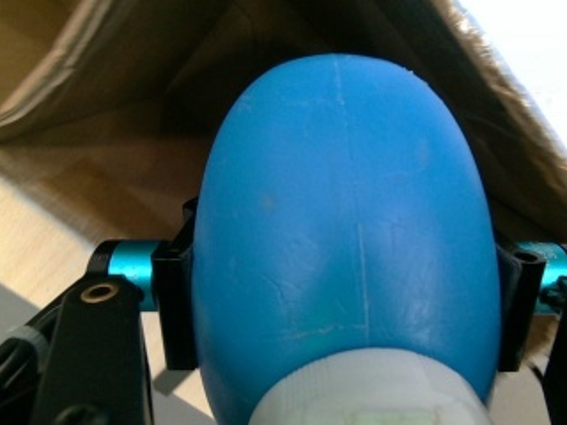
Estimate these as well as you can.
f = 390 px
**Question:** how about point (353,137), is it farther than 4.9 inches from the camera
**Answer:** nope

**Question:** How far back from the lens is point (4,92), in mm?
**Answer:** about 112 millimeters

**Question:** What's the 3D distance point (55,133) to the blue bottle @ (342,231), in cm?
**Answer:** about 9.0 centimeters

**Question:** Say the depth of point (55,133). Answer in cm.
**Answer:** about 11.1 centimeters

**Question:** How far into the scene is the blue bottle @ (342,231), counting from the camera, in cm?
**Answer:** about 6.9 centimeters

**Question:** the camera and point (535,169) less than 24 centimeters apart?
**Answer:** yep

